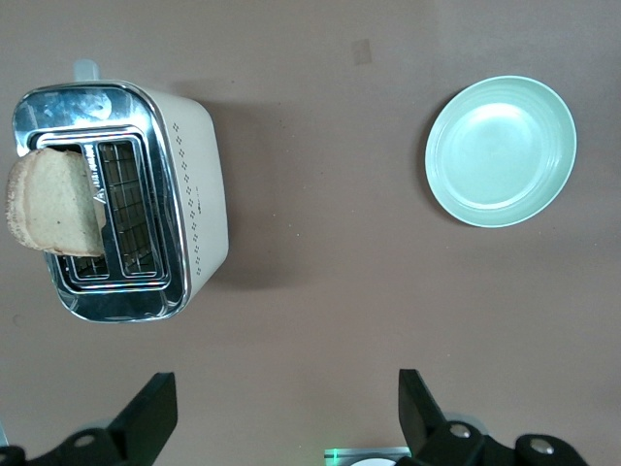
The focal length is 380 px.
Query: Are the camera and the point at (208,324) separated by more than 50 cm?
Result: yes
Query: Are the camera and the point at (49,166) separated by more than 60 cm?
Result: no
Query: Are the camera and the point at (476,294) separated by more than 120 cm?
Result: no
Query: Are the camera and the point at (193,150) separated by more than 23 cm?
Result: yes
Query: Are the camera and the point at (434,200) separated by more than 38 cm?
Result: yes
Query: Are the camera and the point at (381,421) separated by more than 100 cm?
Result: no
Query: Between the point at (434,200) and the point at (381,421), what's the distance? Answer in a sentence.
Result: I'd say 39.2 cm.
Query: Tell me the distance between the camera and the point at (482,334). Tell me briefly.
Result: Estimated at 59.6 cm.
